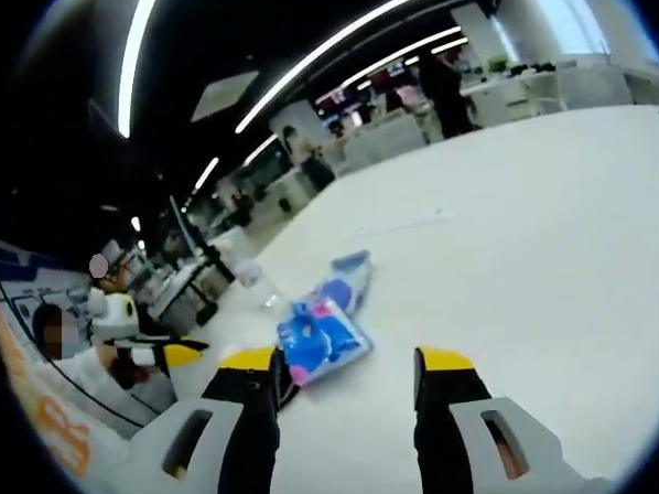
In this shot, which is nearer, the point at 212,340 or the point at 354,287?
the point at 354,287

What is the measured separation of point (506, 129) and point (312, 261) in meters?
0.80

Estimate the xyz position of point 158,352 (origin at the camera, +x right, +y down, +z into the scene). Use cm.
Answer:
(-22.4, 13.6, 21.9)

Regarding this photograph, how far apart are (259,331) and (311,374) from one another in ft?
0.78

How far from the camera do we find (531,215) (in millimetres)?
261

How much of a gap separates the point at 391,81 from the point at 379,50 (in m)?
2.03

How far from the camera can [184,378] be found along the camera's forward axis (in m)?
0.45

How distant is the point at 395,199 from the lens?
60.5cm

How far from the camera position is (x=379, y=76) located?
103.81 inches

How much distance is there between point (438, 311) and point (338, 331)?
132mm

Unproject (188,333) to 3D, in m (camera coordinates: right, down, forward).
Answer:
(-0.501, 0.305, 0.679)

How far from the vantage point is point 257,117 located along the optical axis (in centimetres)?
414.7

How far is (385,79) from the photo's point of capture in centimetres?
262.3

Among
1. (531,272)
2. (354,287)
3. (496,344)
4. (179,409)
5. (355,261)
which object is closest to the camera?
(179,409)

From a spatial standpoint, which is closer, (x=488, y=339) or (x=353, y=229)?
(x=488, y=339)

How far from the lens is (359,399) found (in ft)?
0.72

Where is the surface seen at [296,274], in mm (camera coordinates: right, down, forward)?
(-80, 67, 573)

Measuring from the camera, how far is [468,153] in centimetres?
57.4

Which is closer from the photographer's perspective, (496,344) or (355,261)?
(496,344)

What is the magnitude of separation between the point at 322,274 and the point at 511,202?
406 millimetres

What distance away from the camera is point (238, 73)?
2.49 m

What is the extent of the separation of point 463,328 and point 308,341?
200 millimetres

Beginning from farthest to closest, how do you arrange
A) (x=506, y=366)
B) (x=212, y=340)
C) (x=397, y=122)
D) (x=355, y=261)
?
(x=397, y=122) → (x=212, y=340) → (x=355, y=261) → (x=506, y=366)
